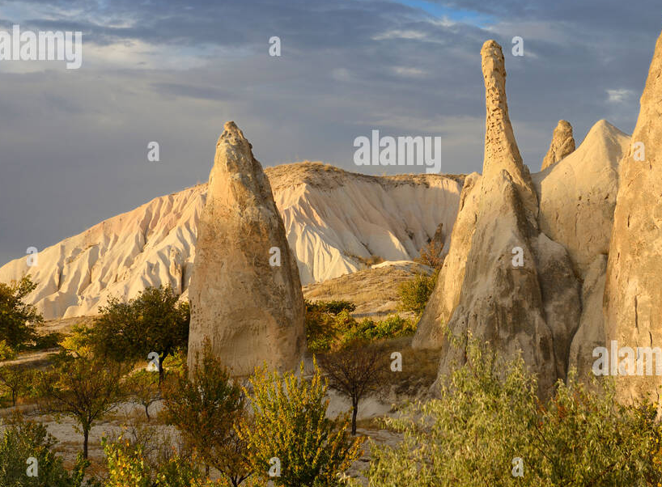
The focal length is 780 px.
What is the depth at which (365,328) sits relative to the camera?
128ft

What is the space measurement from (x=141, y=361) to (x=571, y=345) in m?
20.7

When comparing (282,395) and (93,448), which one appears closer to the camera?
(282,395)

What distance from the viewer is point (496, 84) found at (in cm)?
2719

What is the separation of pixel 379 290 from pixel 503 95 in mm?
35385

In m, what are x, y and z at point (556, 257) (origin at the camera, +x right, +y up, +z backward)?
(6.89, -0.44, -23.60)

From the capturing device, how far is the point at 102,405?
21924 millimetres

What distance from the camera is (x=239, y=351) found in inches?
1098

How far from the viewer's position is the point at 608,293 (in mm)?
20955

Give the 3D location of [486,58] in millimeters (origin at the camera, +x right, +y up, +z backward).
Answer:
(5611, 6667, -27607)

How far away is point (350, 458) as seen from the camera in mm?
15282

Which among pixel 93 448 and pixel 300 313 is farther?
pixel 300 313

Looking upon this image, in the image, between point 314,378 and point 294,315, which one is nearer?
point 314,378

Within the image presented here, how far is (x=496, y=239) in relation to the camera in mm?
24169

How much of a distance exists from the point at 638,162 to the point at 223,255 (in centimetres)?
1458

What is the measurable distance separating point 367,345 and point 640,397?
44.0 feet

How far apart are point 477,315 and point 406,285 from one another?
2620 centimetres

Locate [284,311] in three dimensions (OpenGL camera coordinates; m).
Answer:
(-1.59, -2.33, -27.68)

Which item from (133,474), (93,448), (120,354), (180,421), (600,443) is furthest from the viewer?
(120,354)

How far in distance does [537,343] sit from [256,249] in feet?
34.9

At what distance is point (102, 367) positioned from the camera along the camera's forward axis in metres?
24.3

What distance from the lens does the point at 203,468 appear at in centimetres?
1835

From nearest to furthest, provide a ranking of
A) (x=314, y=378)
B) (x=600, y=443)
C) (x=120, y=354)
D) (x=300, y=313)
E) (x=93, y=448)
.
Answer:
(x=600, y=443), (x=314, y=378), (x=93, y=448), (x=300, y=313), (x=120, y=354)
